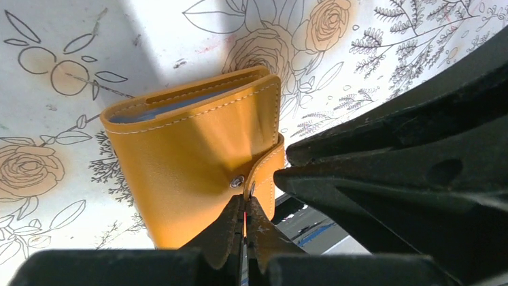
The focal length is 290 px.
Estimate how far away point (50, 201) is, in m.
0.124
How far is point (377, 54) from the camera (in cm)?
17.4
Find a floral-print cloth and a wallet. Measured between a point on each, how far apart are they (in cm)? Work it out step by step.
Floral-print cloth: at (65, 55), depth: about 9.4 cm
Wallet: at (195, 137), depth: about 11.6 cm
Gap in the image plane: about 4.6 cm
Depth gap = 11.6 - 9.4 = 2.2 cm
Straight-line distance = sqrt(gap in the image plane^2 + depth gap^2) = sqrt(4.6^2 + 2.2^2) = 5.1 cm
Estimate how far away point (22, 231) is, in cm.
12.7
